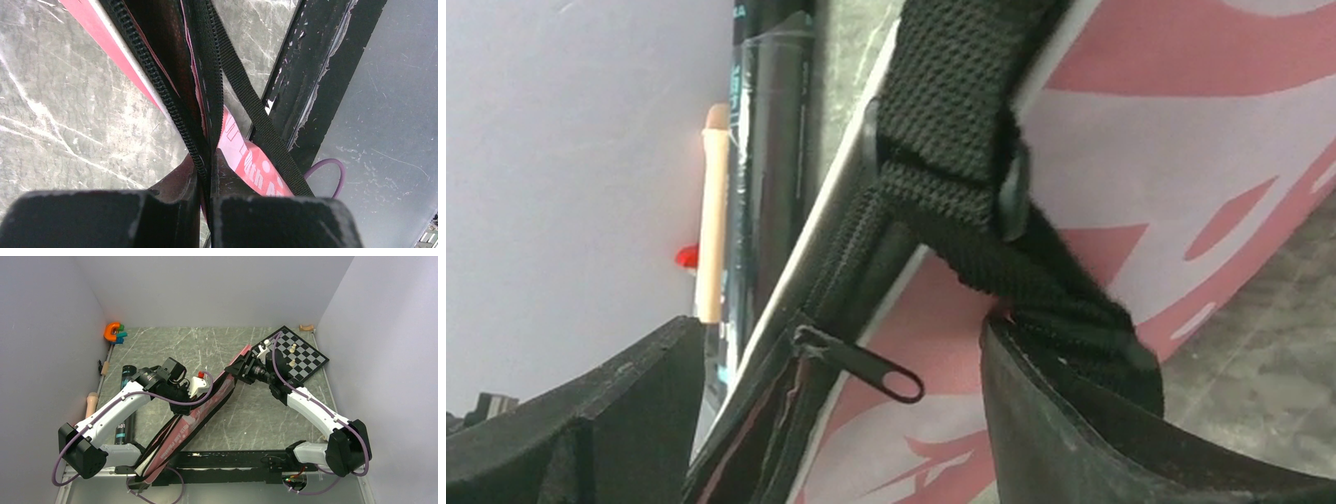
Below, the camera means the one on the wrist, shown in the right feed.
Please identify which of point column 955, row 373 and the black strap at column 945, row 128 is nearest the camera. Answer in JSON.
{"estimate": "black strap at column 945, row 128"}
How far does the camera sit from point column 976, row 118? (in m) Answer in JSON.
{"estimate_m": 0.092}
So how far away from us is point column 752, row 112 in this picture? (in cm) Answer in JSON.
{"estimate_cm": 58.9}
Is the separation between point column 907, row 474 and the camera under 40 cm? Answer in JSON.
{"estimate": true}
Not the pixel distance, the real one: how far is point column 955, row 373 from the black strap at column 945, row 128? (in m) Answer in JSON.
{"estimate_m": 0.080}
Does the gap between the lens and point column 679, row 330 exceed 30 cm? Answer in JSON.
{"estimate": false}
